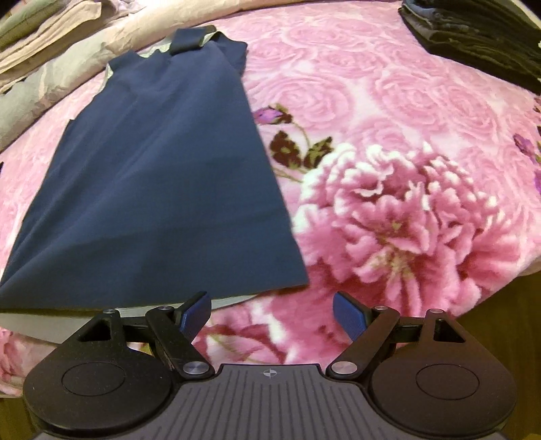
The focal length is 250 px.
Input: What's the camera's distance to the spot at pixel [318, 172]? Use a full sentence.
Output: The spot at pixel [318, 172] has a depth from the camera of 23 centimetres.
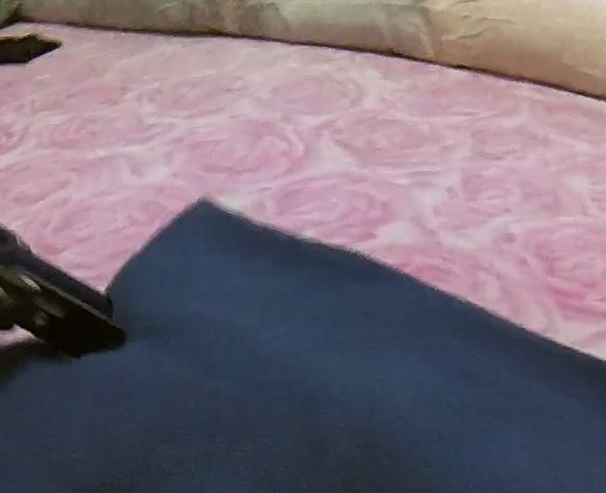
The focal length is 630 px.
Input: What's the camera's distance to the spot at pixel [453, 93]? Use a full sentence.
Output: The spot at pixel [453, 93] has a depth from the camera of 64 centimetres.
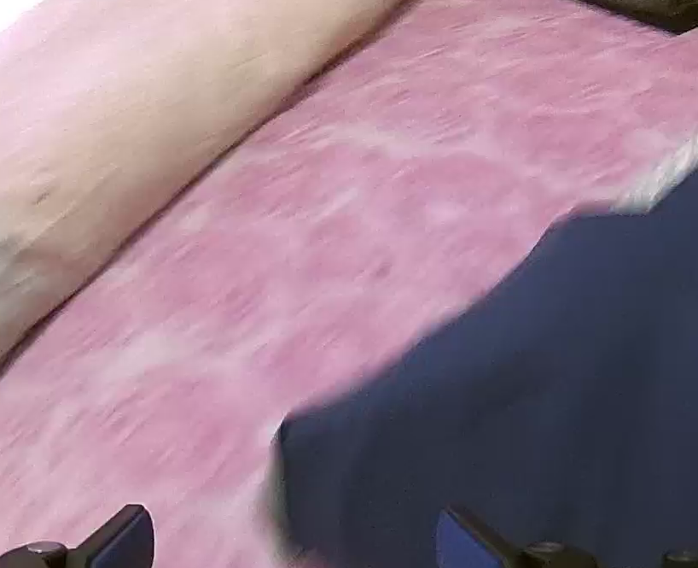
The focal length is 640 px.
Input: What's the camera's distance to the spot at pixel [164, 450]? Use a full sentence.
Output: The spot at pixel [164, 450] has a depth from the camera of 39 centimetres.
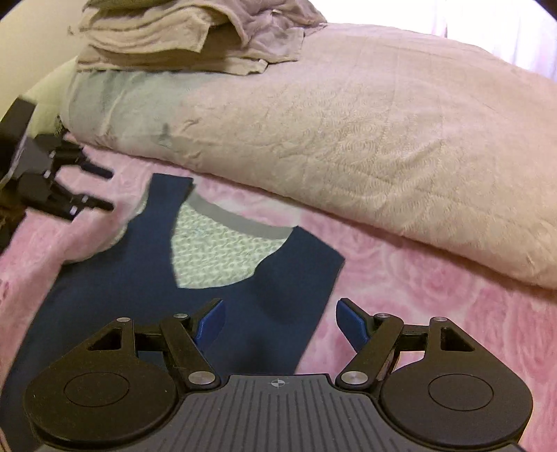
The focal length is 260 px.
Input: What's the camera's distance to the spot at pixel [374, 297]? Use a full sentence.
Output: The spot at pixel [374, 297] has a depth from the camera of 26 centimetres.
